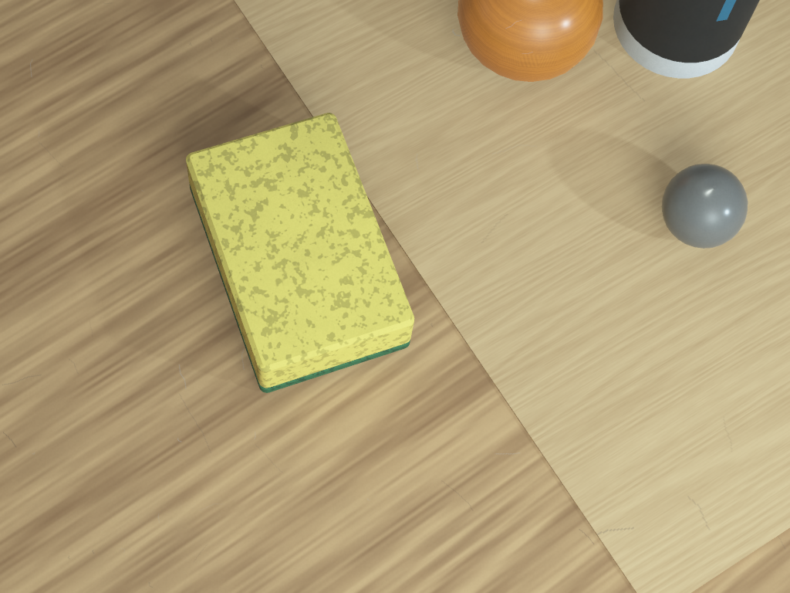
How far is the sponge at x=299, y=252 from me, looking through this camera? 68.7 centimetres.
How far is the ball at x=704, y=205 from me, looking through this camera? 70.2 centimetres.
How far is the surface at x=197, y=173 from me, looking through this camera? 69.8 centimetres.
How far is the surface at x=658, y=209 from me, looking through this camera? 74.1 centimetres.
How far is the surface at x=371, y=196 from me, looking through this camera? 73.4 centimetres.
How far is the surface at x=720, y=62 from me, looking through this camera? 76.5 centimetres.
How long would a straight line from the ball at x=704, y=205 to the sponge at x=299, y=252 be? 18.1 centimetres.
